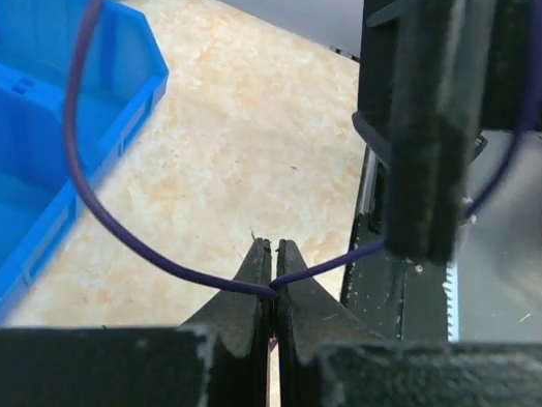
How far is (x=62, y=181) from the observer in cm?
40.7

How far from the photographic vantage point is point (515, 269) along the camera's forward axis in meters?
0.556

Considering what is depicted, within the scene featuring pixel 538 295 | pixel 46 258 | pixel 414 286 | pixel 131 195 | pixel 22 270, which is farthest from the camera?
pixel 538 295

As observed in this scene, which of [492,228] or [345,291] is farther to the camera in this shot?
[492,228]

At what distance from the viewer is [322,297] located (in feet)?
0.310

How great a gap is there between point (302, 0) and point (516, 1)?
2.374 feet

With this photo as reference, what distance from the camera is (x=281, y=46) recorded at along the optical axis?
68.8 cm

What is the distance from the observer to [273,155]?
54.5 cm

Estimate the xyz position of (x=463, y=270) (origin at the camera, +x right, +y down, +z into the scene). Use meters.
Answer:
(0.229, 0.080, 0.529)

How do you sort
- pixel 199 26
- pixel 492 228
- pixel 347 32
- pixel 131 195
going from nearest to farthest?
pixel 131 195 → pixel 492 228 → pixel 199 26 → pixel 347 32

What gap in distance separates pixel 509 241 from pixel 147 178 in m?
0.465

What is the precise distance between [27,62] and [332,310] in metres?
0.538

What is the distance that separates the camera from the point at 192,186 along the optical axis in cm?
48.1

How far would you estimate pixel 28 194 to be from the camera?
41.5cm

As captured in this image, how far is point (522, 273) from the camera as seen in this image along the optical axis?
557 millimetres

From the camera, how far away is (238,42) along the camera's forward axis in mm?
658

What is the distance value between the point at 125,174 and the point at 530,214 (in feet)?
1.800

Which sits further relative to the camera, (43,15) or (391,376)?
(43,15)

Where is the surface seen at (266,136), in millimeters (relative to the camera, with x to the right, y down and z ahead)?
(-6, -85, 561)

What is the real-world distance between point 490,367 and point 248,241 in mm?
434

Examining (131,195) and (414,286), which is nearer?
(131,195)

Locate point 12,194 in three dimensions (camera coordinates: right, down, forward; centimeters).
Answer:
(-23.7, -0.9, 41.1)

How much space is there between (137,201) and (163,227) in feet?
0.129
